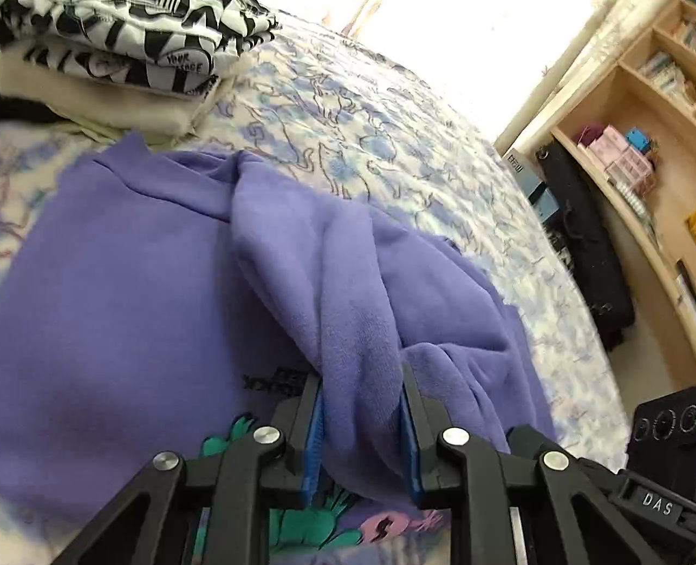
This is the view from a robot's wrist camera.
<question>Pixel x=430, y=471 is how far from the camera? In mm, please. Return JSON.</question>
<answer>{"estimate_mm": 68}</answer>
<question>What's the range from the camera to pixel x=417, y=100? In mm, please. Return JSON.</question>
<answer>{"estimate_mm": 798}</answer>
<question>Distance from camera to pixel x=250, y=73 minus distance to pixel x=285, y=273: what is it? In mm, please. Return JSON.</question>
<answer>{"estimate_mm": 267}</answer>
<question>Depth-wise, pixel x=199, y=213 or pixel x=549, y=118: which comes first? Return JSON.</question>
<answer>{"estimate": "pixel x=199, y=213"}</answer>
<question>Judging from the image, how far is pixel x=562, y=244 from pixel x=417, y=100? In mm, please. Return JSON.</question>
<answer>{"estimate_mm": 724}</answer>
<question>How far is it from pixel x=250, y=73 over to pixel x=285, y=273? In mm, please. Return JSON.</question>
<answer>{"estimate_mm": 435}</answer>
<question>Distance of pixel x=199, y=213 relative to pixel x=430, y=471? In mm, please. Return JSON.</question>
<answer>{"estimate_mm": 216}</answer>
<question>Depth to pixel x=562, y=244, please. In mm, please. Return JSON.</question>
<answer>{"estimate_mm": 1024}</answer>
